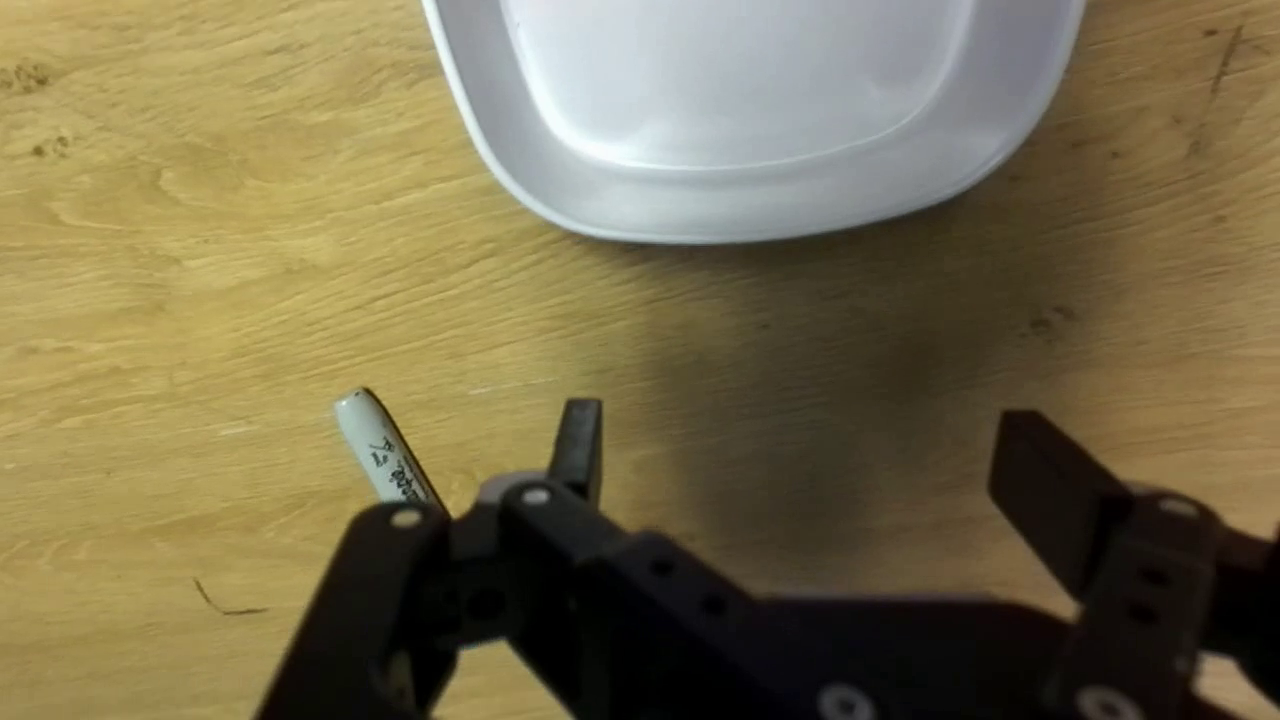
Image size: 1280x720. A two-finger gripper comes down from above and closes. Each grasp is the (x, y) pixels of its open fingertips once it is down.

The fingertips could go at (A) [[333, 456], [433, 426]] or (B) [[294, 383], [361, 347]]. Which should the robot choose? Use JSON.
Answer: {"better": "A", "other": "misses"}

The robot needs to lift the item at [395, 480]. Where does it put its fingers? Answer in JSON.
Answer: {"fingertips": [[347, 453], [418, 426]]}

